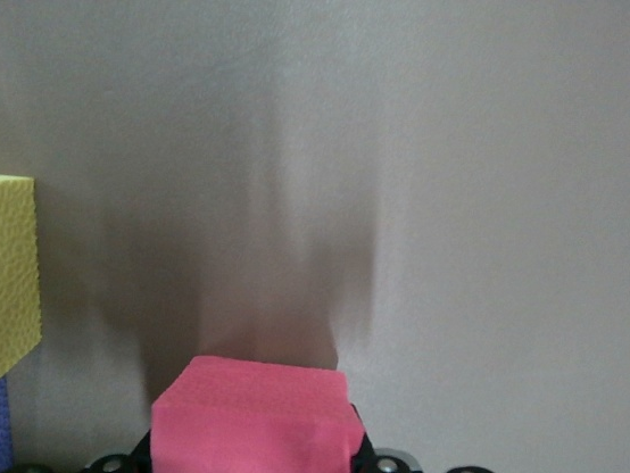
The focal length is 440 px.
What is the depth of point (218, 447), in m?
0.12
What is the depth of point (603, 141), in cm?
16.5
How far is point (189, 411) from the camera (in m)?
0.12
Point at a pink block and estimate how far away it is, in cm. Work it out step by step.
Position in the image: (256, 440)
Opposite edges: (152, 450), (350, 458)
Apparent span = sqrt((350 - 152)^2 + (458 - 450)^2) = 198 px
Actual span ≈ 5.4 cm
Depth = focal length * actual span / apparent span = 440 * 5.4 / 198 = 12.0 cm
